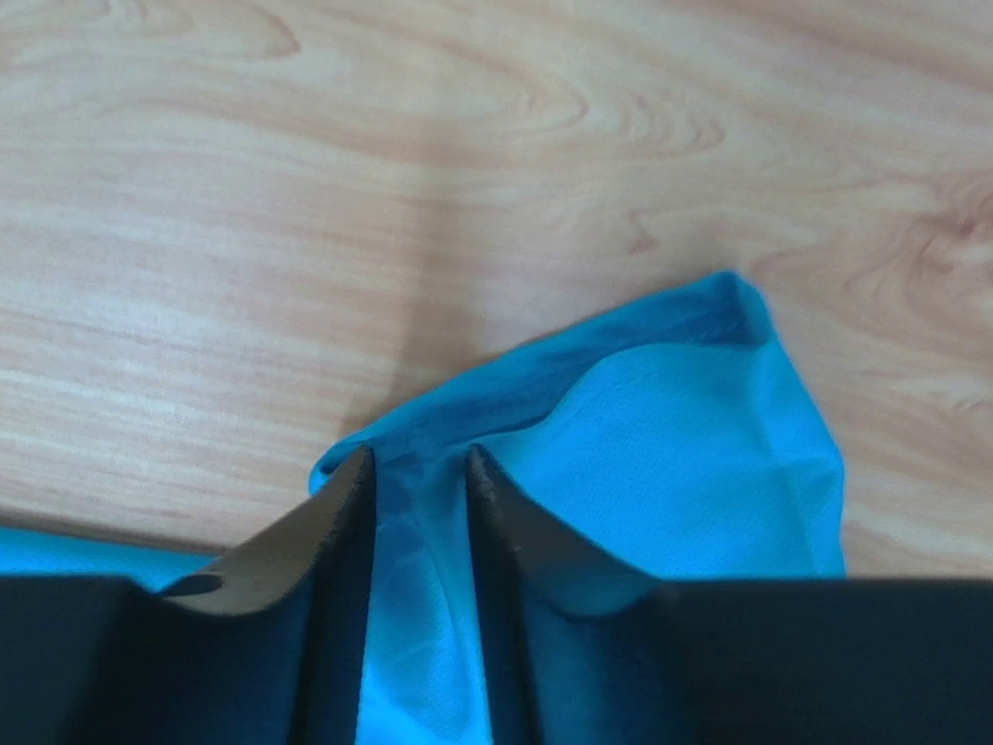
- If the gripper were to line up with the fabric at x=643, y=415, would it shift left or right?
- Right.
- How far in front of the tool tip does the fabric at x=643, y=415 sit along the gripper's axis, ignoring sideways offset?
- 0.5 inches.
